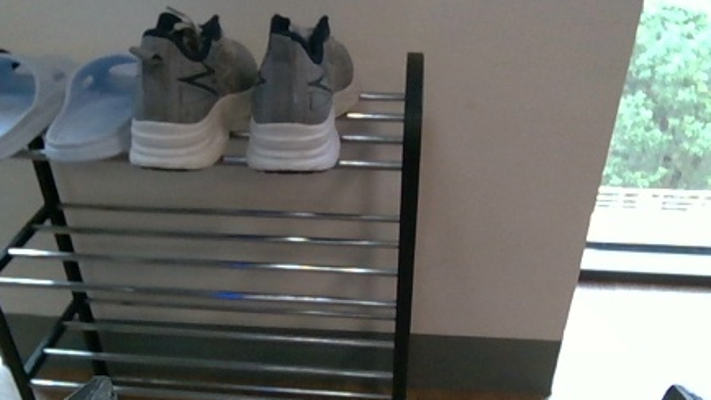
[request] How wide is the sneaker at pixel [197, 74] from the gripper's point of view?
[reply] 9.7 cm
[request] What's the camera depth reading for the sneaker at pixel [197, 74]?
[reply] 58.3 cm
